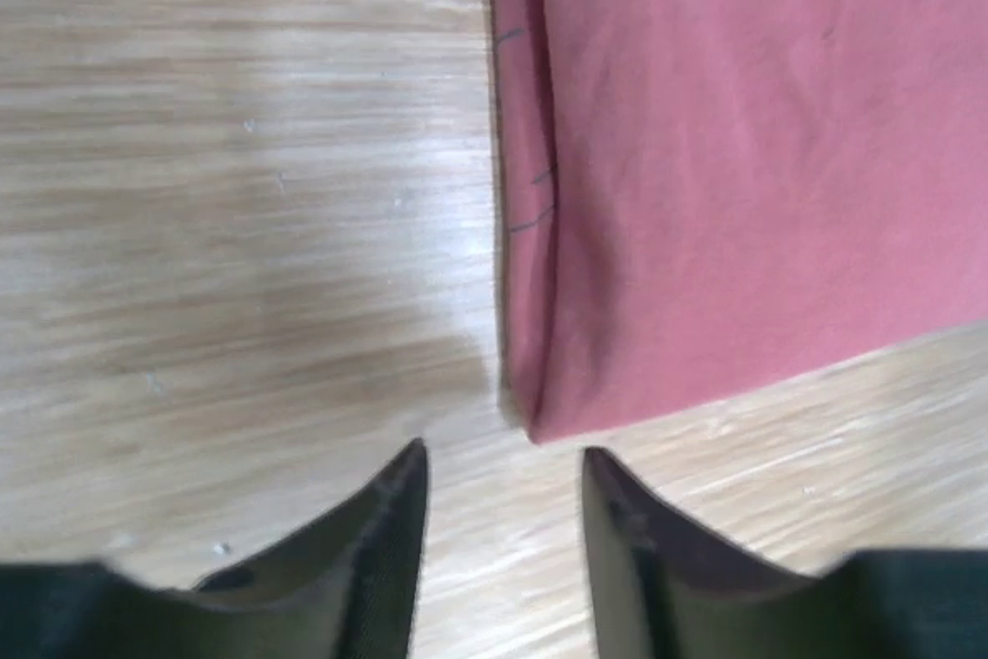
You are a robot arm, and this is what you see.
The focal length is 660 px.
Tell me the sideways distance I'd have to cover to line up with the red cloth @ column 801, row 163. Right 8.4 cm
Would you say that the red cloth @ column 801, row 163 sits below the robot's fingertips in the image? No
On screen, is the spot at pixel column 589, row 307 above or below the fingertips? Above
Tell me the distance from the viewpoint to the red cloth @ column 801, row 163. ~18.7 cm
